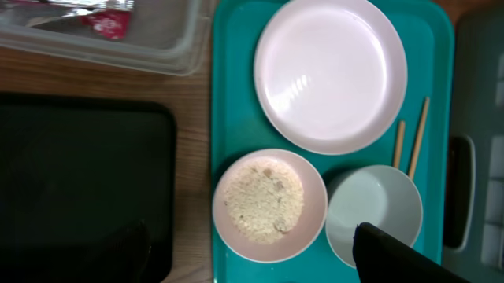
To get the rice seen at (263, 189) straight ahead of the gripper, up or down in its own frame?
Down
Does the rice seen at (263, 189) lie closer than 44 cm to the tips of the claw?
Yes
